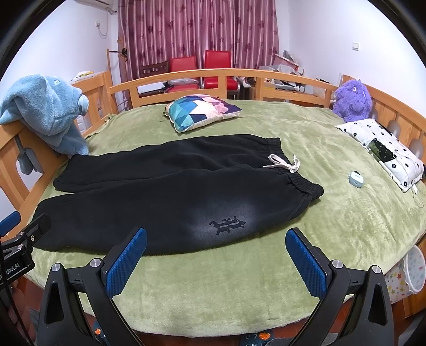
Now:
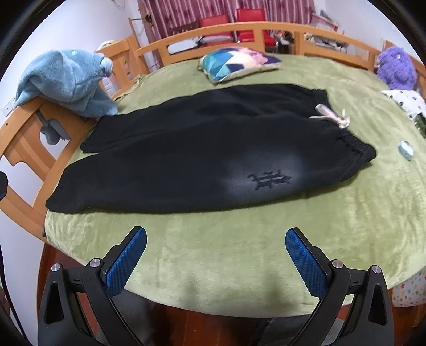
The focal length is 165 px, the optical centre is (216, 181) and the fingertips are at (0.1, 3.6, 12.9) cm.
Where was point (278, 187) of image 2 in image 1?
[235, 231]
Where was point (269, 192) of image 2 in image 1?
[228, 236]
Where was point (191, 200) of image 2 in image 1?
[164, 244]
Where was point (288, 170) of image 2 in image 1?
[243, 216]
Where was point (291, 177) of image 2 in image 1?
[245, 222]
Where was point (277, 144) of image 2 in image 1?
[233, 194]
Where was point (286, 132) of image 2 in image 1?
[241, 183]
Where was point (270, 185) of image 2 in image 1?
[228, 230]
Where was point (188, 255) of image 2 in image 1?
[166, 289]
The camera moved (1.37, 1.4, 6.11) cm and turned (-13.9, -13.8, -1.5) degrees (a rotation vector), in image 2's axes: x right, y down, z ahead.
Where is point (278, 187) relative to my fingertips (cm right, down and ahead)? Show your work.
In image 1: (235, 231)
Lens distortion: small
With the camera's turn undone = (235, 231) rotated by (13.9, 13.8, 1.5) degrees = (275, 192)
Parallax in y = 192 - 187 = 5 px, too small to triangulate
Estimated depth ~ 24.2 cm
Right of the camera ~ 9.6 cm
Down from the camera ~ 0.9 cm
Offset = (right, down, depth) - fingertips = (9.6, 0.9, 24.2) - (0.1, 3.6, 12.9) = (9.5, -2.7, 11.3) cm
Between the fingers? no
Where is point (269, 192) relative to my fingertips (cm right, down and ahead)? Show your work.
In image 1: (228, 236)
Lens distortion: small
With the camera's turn undone = (228, 236) rotated by (13.9, 13.8, 1.5) degrees = (267, 196)
Parallax in y = 196 - 192 = 4 px, too small to triangulate
Estimated depth ~ 24.3 cm
Right of the camera ~ 8.2 cm
Down from the camera ~ 1.7 cm
Offset = (right, down, depth) - fingertips = (8.2, 1.7, 24.3) - (0.1, 3.6, 12.9) = (8.1, -1.9, 11.4) cm
Between the fingers? no
